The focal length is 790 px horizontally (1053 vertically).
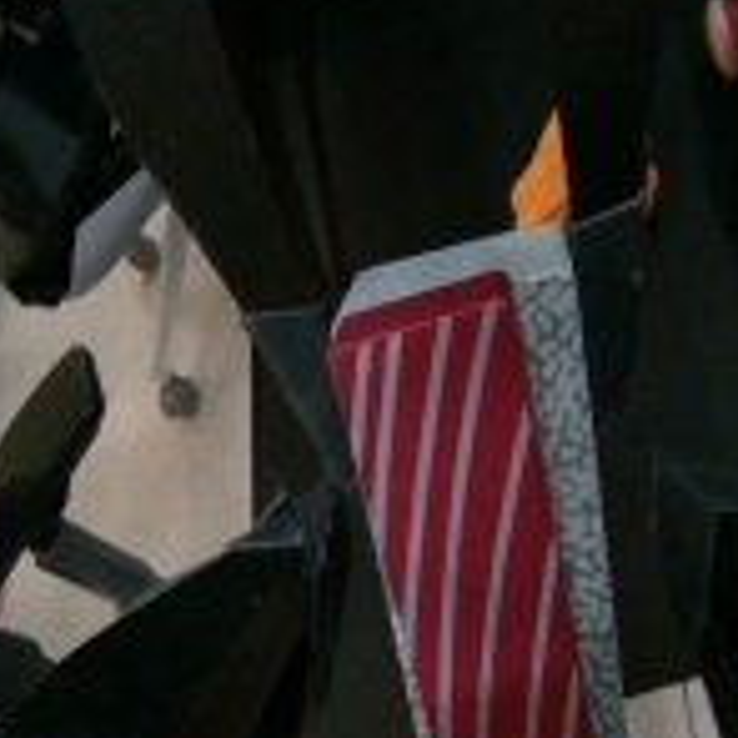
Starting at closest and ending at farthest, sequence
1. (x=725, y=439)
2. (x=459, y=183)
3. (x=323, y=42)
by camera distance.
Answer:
1. (x=725, y=439)
2. (x=459, y=183)
3. (x=323, y=42)

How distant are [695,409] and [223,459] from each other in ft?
5.75

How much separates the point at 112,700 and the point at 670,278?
344 millimetres

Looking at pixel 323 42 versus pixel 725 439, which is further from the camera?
pixel 323 42

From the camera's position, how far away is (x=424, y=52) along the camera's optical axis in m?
0.56

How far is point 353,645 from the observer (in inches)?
16.79

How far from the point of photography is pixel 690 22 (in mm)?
418

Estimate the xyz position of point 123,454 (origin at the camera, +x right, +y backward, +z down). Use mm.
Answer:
(-687, -2310, 183)

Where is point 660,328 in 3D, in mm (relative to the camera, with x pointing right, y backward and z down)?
(140, -368, -15)

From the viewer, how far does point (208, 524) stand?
1964mm

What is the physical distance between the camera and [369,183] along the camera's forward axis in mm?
554

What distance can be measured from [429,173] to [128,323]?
2.18 meters

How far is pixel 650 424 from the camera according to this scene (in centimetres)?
35.6

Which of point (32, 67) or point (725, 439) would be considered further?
point (32, 67)

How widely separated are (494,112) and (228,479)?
5.146 ft

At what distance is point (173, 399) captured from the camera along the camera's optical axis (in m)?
2.19

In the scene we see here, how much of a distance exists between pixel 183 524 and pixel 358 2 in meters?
1.54

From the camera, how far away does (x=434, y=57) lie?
0.55 m

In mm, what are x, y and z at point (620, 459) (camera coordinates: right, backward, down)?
(118, -360, 32)

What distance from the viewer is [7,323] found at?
314.7 cm

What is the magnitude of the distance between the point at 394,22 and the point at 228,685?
55.8 centimetres

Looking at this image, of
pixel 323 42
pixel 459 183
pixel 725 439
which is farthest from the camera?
pixel 323 42
